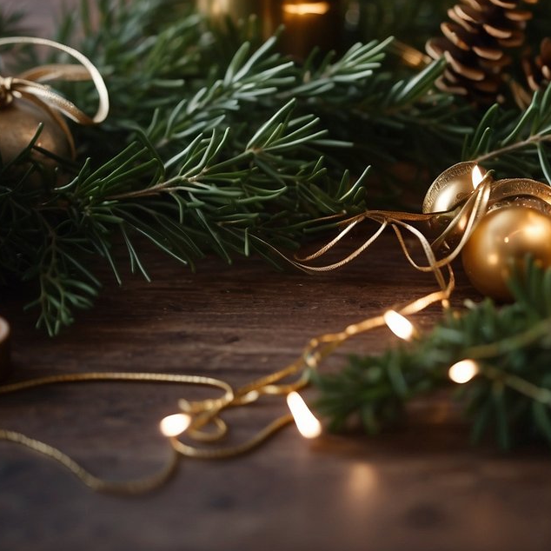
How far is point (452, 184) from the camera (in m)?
0.64
